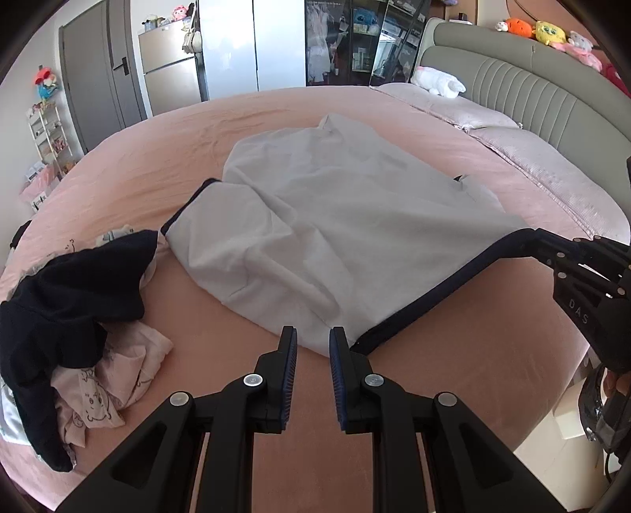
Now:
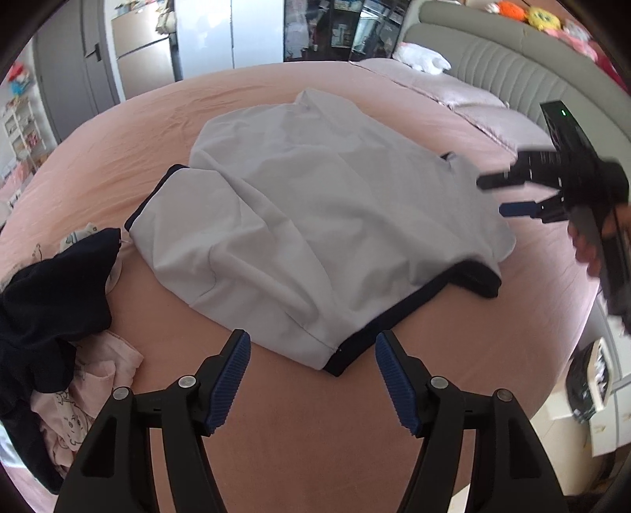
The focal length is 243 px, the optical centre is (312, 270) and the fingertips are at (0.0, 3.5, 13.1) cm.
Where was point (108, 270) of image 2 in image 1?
[144, 268]
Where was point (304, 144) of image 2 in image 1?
[328, 166]
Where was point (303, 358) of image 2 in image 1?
[323, 349]
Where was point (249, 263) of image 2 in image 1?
[280, 264]
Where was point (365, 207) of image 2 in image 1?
[384, 220]
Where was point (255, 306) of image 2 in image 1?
[282, 303]
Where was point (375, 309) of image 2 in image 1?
[391, 308]
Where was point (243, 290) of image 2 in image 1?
[272, 289]
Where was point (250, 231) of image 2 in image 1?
[281, 237]
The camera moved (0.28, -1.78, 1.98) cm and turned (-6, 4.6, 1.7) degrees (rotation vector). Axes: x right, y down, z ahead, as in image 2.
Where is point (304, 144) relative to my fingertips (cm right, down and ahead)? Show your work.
Same point in image 1: (328, 166)
Lens distortion: too large to triangulate
Depth: about 25.1 cm
Right of the camera: about -0.9 cm
Down from the camera: about -14.3 cm
Offset = (right, down, depth) - fingertips = (-0.9, -14.3, 25.1) - (0.0, 3.5, 13.1) = (-0.9, -17.8, 12.0) cm
Would the fingertips close on that exact spot? no
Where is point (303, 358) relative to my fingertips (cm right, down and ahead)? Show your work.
Same point in image 1: (323, 349)
Lens distortion: small
Corrected for the turn = (323, 349) rotated by (6, -4.6, -1.7) degrees = (305, 322)
Parallax in y = 322 - 358 = -36 px
Pixels from centre = 322 - 270 = 52 px
Depth = (focal length * move down - pixels from centre * move ahead) / parallax = (243 * (-1.78) - 52 * 1.98) / (-36) = (-432.54 - 102.96) / (-36) = -535.5 / (-36) = 14.9 cm
Right of the camera: about -0.6 cm
Down from the camera: about 5.6 cm
Offset = (right, down, depth) - fingertips = (-0.6, 5.6, 14.9) - (0.0, 3.5, 13.1) = (-0.6, 2.1, 1.8) cm
Would the fingertips close on that exact spot? no
